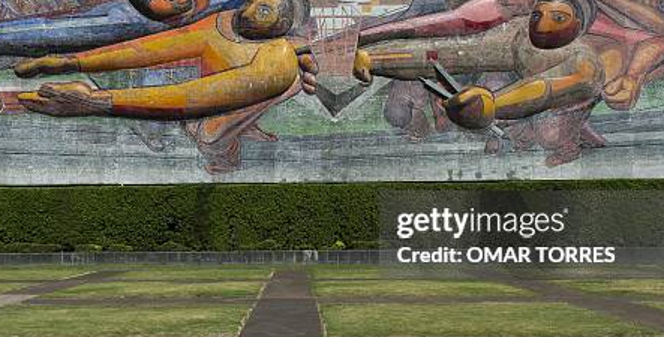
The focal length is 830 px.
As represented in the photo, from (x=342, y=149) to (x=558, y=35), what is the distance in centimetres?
1161

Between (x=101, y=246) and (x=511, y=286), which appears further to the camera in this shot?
(x=101, y=246)

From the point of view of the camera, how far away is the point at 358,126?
130ft

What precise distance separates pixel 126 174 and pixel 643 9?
2616cm

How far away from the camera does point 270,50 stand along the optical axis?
128ft

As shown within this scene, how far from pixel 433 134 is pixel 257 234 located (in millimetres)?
10892

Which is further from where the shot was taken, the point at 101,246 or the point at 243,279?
the point at 101,246

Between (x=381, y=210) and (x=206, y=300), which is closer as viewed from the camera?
(x=206, y=300)

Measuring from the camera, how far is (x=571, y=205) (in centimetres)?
3428

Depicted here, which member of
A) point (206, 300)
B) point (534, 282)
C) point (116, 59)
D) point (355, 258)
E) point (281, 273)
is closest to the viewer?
point (206, 300)

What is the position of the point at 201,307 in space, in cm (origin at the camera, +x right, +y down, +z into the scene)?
(-245, 262, 1562)

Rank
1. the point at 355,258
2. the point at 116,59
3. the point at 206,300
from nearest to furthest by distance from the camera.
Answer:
the point at 206,300 → the point at 355,258 → the point at 116,59

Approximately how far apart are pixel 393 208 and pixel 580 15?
1430 cm

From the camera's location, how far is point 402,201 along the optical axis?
3508cm

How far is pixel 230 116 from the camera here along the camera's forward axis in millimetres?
39116

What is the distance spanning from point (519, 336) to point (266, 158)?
28.3m

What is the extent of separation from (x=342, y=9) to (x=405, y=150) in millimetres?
7341

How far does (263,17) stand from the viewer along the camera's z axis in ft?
129

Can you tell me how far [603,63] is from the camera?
40273 millimetres

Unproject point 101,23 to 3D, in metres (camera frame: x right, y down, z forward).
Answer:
(-10.96, -6.90, 39.08)

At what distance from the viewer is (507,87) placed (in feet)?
131

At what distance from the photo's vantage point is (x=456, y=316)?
14.0 m

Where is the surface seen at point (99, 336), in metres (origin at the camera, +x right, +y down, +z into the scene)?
(-3.34, 2.42, 11.90)
